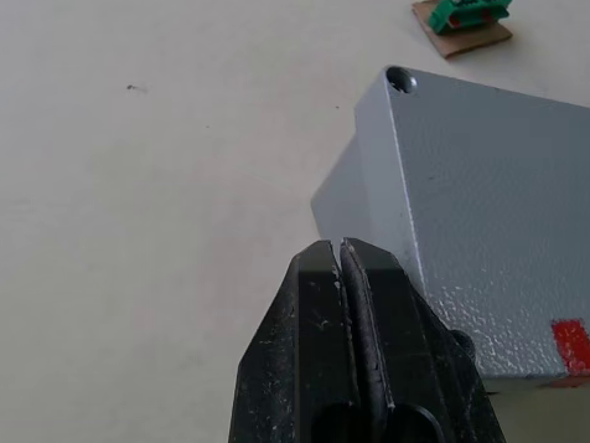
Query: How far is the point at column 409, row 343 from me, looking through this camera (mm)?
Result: Looks like 65 mm.
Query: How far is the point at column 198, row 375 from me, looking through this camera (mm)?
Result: Looks like 125 mm.
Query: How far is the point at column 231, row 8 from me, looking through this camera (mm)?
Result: Looks like 186 mm.
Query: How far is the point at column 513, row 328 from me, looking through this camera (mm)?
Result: Looks like 90 mm.
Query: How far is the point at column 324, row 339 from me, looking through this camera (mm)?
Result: Looks like 66 mm.
